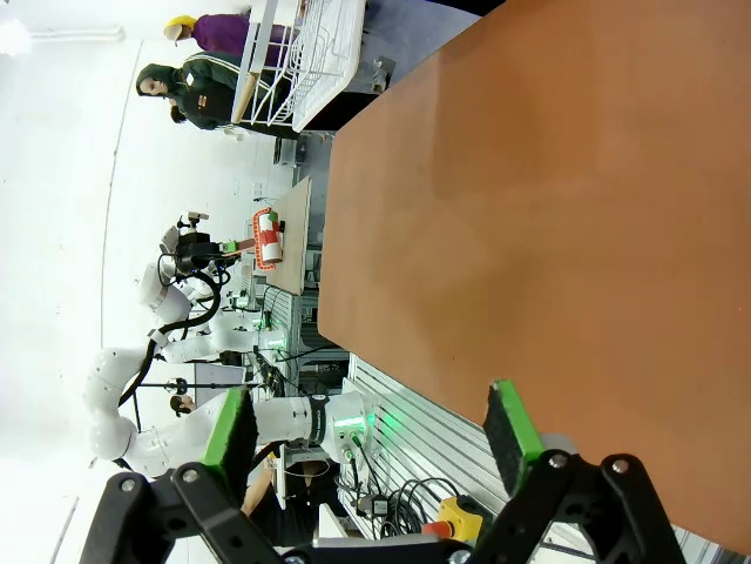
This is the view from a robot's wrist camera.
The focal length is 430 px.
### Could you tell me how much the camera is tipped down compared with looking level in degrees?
Approx. 23°

